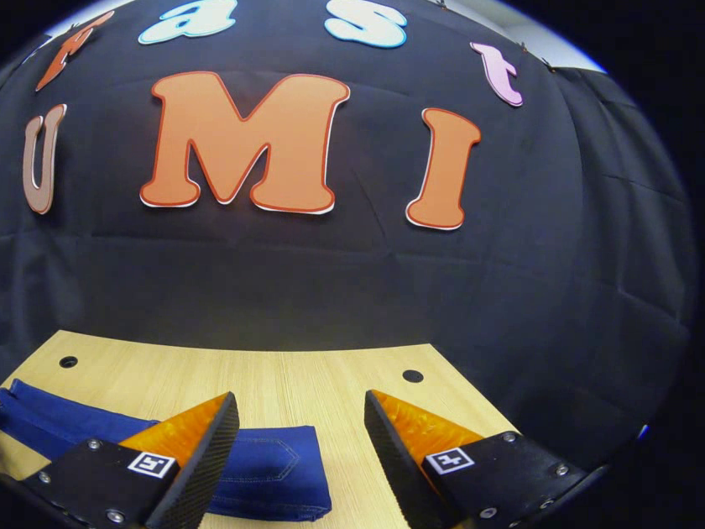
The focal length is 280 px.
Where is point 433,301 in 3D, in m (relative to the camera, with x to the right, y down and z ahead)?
(0.223, 0.110, 0.704)

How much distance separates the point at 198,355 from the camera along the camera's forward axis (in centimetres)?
54.1

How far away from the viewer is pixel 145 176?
0.38m

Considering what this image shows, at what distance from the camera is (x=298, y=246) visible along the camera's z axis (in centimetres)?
53.1

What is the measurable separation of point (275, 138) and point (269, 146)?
0.02 metres

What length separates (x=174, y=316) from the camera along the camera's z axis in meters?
0.51

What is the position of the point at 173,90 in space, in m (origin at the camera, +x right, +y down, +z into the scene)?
(-0.303, -0.387, 0.317)

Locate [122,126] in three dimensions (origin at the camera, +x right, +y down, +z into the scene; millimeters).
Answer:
(-420, -328, 312)

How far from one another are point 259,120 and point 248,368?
1.948ft

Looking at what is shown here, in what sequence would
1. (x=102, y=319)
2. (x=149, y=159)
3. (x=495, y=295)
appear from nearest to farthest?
(x=149, y=159) → (x=102, y=319) → (x=495, y=295)

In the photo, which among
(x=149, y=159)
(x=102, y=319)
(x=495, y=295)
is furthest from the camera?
(x=495, y=295)

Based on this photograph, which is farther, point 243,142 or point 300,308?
point 300,308

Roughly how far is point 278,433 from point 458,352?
66.7 centimetres

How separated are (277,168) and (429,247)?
0.39 meters

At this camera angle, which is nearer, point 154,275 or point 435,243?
point 154,275

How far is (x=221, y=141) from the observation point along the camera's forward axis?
1.305ft

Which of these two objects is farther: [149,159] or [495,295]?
[495,295]

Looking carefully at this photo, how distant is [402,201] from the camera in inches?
21.86

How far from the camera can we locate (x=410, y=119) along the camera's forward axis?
19.01 inches

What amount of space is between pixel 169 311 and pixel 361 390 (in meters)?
0.49

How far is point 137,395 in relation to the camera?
0.34 m

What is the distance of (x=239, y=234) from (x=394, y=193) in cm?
32.7

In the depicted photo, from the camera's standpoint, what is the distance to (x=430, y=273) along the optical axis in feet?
2.16
